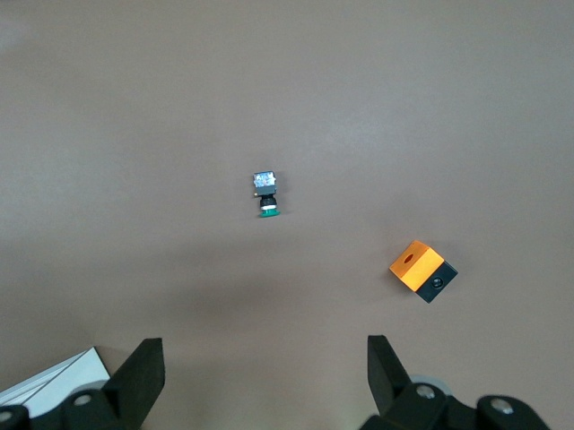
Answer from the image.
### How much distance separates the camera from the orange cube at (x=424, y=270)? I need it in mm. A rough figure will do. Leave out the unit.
568

